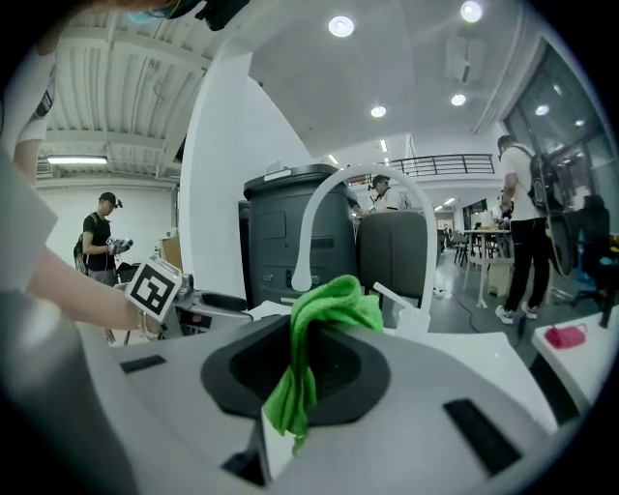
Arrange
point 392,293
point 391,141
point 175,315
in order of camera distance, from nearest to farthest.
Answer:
point 175,315 → point 392,293 → point 391,141

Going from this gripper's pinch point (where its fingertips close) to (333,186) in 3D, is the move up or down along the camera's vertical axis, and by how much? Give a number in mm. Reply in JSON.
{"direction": "up", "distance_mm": 137}

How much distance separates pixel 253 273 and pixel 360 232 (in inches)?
22.95

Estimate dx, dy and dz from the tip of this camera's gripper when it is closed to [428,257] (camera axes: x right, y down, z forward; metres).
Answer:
(0.190, -0.037, 0.067)

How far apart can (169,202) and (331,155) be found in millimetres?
5769

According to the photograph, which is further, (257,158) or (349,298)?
(257,158)

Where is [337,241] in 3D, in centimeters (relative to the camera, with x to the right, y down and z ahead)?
(13.8, -2.2, 58.3)

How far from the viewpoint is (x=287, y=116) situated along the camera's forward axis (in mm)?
3731

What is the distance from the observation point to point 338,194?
0.589 meters

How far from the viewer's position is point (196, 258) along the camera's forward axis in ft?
1.677

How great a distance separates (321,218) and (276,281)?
1.165 ft

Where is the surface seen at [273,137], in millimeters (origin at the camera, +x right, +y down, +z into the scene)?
(-480, -1757, 2011)

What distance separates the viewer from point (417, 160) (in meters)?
3.865

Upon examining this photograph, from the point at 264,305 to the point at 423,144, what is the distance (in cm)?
649.8

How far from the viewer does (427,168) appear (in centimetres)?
371.8

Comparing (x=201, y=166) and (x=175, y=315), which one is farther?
(x=201, y=166)

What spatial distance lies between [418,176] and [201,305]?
20.020ft

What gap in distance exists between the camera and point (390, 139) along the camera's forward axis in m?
4.254

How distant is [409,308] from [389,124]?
6.145 m

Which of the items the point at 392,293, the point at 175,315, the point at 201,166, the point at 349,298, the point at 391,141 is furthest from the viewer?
the point at 391,141

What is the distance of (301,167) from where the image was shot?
1.750ft

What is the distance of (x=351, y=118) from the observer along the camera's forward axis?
3.762 meters

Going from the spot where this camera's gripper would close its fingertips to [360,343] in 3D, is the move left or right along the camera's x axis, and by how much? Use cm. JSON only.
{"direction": "right", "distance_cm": 3.5}

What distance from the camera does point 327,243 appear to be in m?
0.587

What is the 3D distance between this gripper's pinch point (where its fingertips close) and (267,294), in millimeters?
641

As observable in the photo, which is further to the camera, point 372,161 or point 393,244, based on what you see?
point 372,161

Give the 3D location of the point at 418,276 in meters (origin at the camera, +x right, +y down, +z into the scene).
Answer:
(0.532, 0.141, 0.566)
